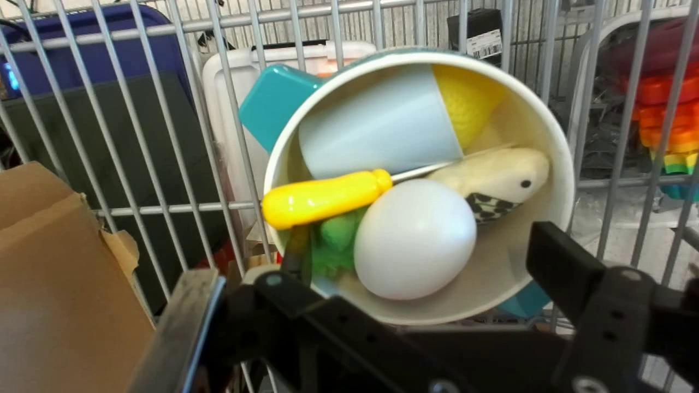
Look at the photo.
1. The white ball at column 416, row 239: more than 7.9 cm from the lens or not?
Yes.
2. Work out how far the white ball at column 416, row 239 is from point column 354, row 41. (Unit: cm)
50 cm.
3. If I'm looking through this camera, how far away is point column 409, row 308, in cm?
20 cm.
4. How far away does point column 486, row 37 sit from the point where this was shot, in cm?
60 cm.
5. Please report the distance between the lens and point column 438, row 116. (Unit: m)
0.16 m.
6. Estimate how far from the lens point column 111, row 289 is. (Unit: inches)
11 in.
